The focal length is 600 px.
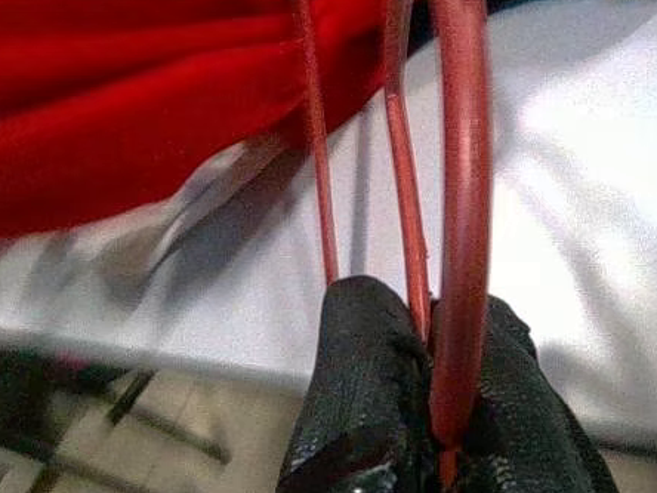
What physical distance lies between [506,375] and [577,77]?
13.0 centimetres

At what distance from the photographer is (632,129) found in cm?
14.6

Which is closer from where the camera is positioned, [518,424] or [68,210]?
[518,424]

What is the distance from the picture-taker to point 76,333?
236mm

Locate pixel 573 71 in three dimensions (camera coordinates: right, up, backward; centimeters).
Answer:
(7.1, 5.1, -17.0)

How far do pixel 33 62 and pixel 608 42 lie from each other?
6.17 inches

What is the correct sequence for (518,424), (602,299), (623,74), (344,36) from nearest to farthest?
(518,424), (602,299), (623,74), (344,36)

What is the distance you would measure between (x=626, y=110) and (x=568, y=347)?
0.226 feet

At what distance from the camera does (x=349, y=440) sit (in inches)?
2.32

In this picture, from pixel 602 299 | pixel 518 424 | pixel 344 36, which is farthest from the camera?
pixel 344 36

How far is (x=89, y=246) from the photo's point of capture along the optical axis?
263 mm

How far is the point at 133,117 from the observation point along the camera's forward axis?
0.560ft

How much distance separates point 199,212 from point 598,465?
20.0 cm

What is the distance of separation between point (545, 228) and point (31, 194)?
0.439 feet

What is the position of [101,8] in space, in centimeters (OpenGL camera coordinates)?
(-6.0, 6.3, -16.3)

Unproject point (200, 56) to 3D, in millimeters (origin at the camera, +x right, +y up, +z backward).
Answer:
(-37, 56, -179)

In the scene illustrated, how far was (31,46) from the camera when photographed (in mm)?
155

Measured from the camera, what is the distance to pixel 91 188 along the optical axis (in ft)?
0.57

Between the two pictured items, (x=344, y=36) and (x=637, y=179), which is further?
(x=344, y=36)

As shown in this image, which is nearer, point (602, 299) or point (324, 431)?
point (324, 431)

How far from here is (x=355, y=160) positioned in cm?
20.6

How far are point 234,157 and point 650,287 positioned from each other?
0.521 feet

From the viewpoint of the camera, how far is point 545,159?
0.514 feet
